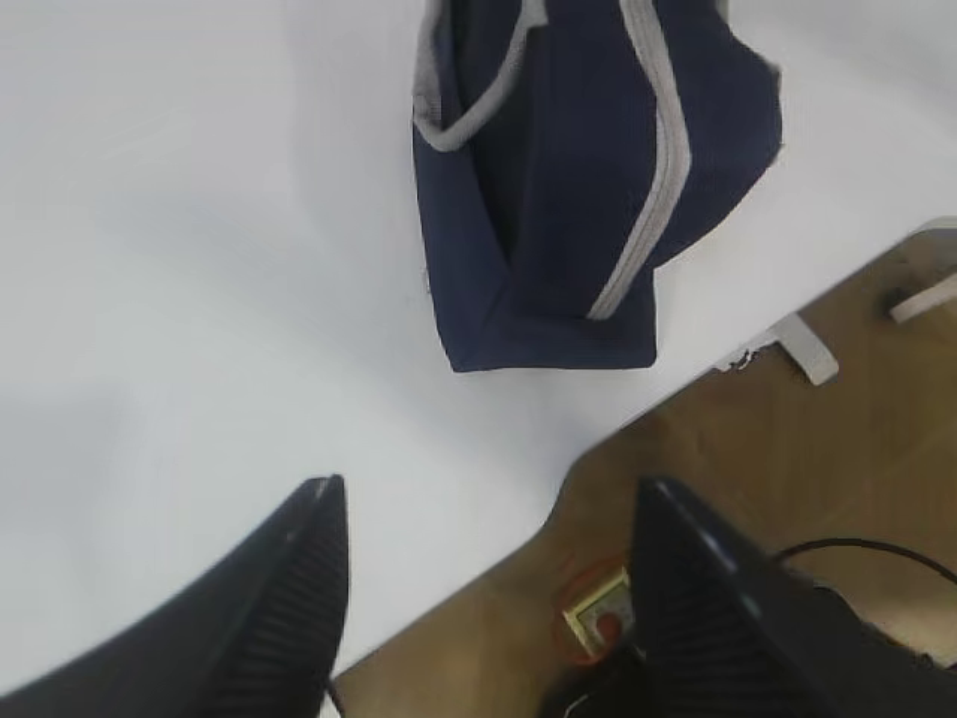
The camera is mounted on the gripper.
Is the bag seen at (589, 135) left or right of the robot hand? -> right
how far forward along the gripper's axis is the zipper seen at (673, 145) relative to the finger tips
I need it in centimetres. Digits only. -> 21.3
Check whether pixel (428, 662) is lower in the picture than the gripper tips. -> yes
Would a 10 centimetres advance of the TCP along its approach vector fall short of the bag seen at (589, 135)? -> yes
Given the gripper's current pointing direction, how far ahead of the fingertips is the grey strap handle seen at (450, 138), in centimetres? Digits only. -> 29.0
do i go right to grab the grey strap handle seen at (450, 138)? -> no
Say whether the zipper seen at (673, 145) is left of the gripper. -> no
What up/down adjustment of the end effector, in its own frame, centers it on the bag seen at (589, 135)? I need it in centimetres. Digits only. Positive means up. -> 4.1
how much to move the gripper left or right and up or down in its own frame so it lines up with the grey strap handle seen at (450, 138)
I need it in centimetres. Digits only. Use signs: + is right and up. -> [-1.9, 3.1]
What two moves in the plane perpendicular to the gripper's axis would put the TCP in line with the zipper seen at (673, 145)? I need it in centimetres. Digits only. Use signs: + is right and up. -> [7.7, 3.6]
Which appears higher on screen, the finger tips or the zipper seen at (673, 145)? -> the zipper seen at (673, 145)
